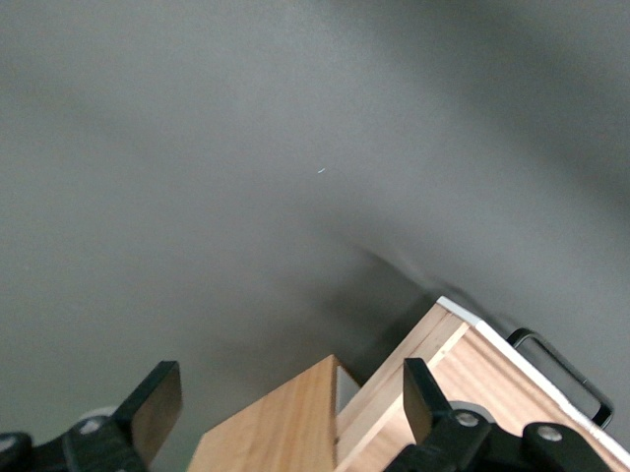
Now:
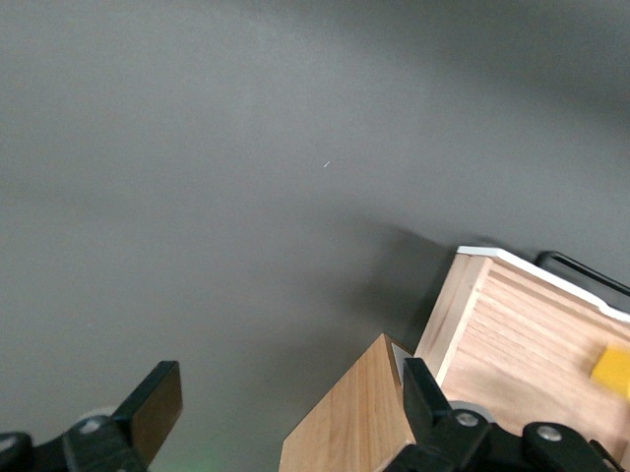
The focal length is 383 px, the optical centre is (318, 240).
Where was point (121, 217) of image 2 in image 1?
[89, 164]
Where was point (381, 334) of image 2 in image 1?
[330, 356]
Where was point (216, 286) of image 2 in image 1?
[173, 263]
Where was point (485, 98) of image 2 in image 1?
[500, 149]
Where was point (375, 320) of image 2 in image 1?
[328, 339]
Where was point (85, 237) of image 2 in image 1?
[44, 174]
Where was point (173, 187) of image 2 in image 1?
[154, 148]
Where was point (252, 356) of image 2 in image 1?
[193, 343]
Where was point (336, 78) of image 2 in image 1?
[355, 84]
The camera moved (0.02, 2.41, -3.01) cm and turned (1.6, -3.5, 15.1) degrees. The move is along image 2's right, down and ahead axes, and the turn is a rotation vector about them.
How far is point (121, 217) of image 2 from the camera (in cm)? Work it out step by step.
Same point in image 1: (89, 164)
Lens distortion: small
With the camera's turn undone = (89, 164) rotated by (-1.6, 3.5, -15.1) degrees = (110, 234)
Parallax in y = 234 − 217 = 17 px
Pixels from centre = 234 − 240 = -6 px
Depth = (focal length × move down − pixels from centre × move ahead) ÷ parallax = (383 × 2.41 − (-6) × (-3.01)) ÷ 17 = (923.03 − 18.06) ÷ 17 = 904.97 ÷ 17 = 53.2 cm
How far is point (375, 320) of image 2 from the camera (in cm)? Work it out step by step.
Same point in image 1: (328, 339)
Lens distortion: small
With the camera's turn undone = (328, 339) rotated by (-1.6, 3.5, -15.1) degrees = (379, 342)
Parallax in y = 342 − 320 = 22 px
Pixels from centre = 342 − 240 = 102 px
Depth = (focal length × move down − pixels from centre × move ahead) ÷ parallax = (383 × 2.41 − 102 × (-3.01)) ÷ 22 = (923.03 − (-307.02)) ÷ 22 = 1230.05 ÷ 22 = 55.9 cm
